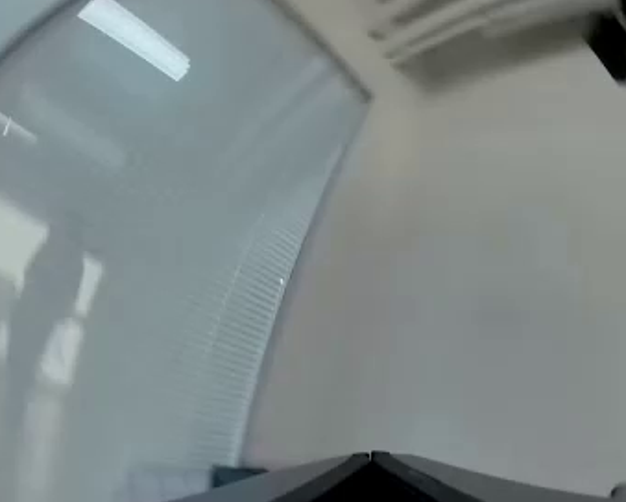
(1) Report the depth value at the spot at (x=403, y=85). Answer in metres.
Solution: 1.452
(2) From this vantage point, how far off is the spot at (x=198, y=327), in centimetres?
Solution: 68.2
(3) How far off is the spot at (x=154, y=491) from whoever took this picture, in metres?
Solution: 0.424
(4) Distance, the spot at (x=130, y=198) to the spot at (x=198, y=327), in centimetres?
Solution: 35.7
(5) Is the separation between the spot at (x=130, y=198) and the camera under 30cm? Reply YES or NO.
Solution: NO
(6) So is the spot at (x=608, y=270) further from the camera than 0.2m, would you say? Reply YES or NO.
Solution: YES
